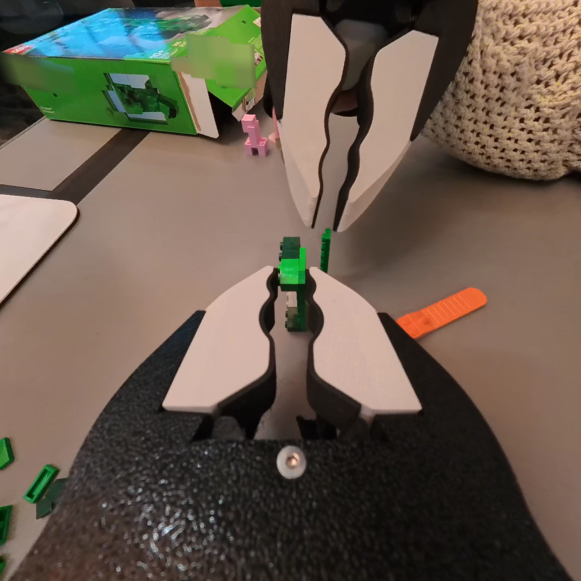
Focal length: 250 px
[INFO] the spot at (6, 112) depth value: 79.3 inches.
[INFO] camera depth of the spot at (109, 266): 8.7 inches.
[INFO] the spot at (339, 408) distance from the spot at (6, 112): 133.4 inches.
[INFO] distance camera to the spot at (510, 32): 6.6 inches.
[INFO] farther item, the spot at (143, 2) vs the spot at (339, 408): The spot at (143, 2).
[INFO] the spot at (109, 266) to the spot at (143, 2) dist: 48.8 inches.
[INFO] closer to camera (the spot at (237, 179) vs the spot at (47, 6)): The spot at (237, 179).
